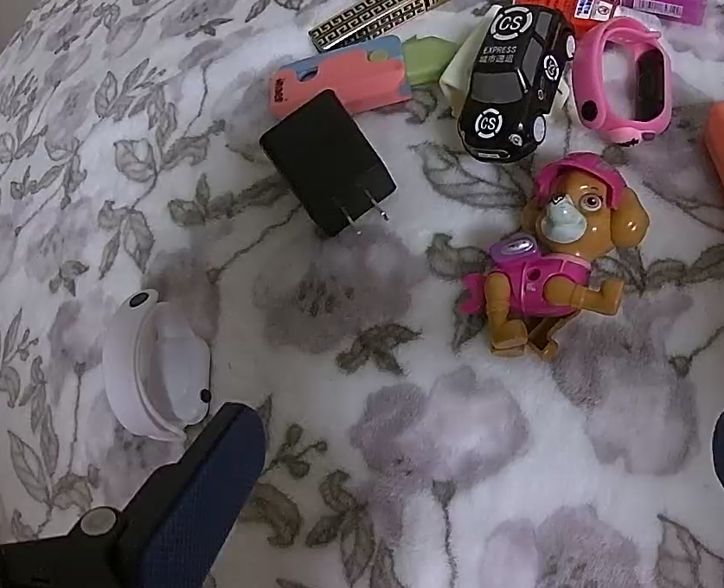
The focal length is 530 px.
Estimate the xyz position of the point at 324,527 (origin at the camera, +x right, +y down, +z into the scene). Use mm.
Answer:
(-18, 91, 196)

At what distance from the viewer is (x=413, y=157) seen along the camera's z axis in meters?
0.24

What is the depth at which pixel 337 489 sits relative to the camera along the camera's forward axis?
199 mm

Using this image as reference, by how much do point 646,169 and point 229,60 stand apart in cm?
24.5

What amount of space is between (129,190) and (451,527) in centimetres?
25.5

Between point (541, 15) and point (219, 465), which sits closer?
point (219, 465)

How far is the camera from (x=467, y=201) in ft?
0.72

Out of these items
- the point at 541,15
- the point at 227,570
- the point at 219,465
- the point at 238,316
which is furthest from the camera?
the point at 238,316

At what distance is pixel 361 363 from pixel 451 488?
0.06 meters

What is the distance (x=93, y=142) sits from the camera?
33.4 centimetres

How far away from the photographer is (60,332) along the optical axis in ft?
0.93

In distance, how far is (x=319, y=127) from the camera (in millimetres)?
225

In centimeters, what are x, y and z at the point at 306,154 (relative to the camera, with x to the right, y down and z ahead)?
(-2.5, -5.9, 22.3)

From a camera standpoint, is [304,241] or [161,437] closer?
[161,437]

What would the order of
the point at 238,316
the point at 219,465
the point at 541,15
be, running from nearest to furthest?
1. the point at 219,465
2. the point at 541,15
3. the point at 238,316

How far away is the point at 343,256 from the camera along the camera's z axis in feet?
0.76

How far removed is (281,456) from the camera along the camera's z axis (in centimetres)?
21.2

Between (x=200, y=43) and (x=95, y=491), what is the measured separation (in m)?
0.28

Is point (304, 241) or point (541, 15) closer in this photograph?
point (541, 15)

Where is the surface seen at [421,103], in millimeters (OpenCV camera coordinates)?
(27, -93, 247)

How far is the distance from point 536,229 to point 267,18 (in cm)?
24.0

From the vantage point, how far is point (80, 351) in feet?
0.89

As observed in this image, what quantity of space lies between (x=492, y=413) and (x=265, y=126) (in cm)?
18.9
